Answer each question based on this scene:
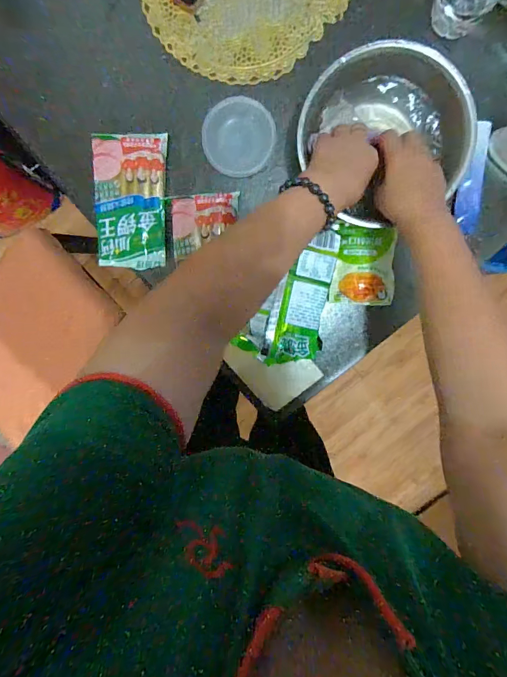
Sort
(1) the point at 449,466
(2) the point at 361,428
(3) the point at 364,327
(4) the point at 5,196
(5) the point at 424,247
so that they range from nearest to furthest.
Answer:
1. (1) the point at 449,466
2. (5) the point at 424,247
3. (3) the point at 364,327
4. (4) the point at 5,196
5. (2) the point at 361,428

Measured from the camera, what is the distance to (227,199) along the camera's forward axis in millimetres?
486

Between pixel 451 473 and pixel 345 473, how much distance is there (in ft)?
3.812

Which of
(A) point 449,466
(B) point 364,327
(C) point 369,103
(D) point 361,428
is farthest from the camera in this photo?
(D) point 361,428

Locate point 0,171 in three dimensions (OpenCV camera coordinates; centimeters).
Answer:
(-70.4, -46.5, 95.9)

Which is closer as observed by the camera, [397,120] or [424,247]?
[424,247]

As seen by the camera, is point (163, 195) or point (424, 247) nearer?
point (424, 247)

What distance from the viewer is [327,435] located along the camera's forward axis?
1.393m

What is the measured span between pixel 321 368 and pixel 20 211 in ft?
3.453

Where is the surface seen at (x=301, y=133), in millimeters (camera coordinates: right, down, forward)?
(58, -248, 418)

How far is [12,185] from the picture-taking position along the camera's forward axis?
1.010 m

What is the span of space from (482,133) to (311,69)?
249 mm

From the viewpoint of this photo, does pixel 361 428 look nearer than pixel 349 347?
No

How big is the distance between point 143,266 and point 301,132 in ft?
0.906

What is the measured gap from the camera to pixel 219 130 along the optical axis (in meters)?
0.457

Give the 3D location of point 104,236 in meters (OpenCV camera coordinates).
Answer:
(-0.211, -0.146, 0.498)

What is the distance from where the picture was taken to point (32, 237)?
842 millimetres

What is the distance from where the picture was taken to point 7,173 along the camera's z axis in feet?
3.218

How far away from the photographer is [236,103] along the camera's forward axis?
44.4cm

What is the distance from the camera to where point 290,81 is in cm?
47.2

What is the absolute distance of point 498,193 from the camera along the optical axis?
0.519 m

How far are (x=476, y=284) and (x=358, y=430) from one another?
44.55 inches

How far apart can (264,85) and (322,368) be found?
41.3 cm
